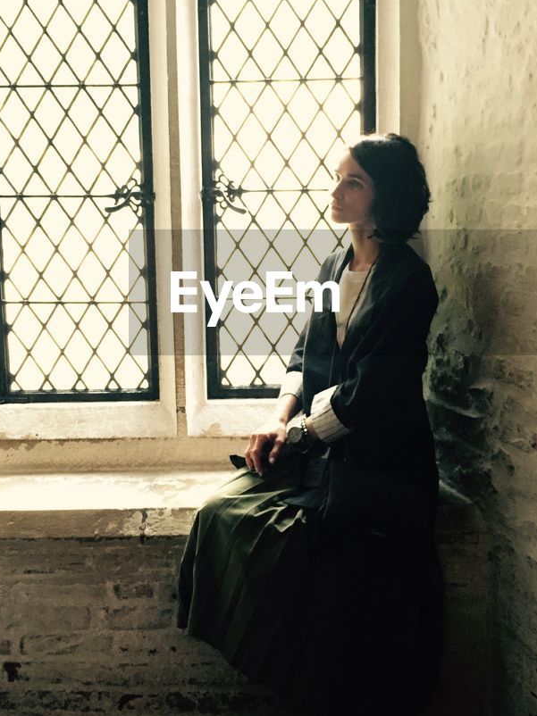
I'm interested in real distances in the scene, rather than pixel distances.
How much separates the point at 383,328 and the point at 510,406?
578mm

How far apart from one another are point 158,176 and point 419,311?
1365mm

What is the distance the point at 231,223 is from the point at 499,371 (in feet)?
4.10

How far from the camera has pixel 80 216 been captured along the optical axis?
3.23 m

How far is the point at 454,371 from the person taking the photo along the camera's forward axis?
284 cm

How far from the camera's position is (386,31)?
119 inches

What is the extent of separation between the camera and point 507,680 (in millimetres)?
2744

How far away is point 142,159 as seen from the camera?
316 centimetres

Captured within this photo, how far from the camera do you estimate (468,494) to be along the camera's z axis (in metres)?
2.82

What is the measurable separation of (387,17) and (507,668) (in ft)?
7.90

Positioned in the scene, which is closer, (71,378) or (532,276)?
(532,276)

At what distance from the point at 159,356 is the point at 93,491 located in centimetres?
60

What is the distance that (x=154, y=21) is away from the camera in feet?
9.89

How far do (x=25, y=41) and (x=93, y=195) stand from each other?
69cm

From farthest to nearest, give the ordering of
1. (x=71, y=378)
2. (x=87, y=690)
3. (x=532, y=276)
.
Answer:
(x=71, y=378) → (x=87, y=690) → (x=532, y=276)

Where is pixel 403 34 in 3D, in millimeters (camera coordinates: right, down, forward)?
(517, -1238, 2937)

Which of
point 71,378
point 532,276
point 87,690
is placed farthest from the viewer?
point 71,378

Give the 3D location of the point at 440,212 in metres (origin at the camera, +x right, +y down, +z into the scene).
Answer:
(0.63, -0.54, 2.88)

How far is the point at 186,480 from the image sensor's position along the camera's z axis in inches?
123

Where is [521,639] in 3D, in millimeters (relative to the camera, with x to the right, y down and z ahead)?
(808, 896, 2626)

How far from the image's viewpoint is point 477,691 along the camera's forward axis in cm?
281

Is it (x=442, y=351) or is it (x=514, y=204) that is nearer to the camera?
(x=514, y=204)
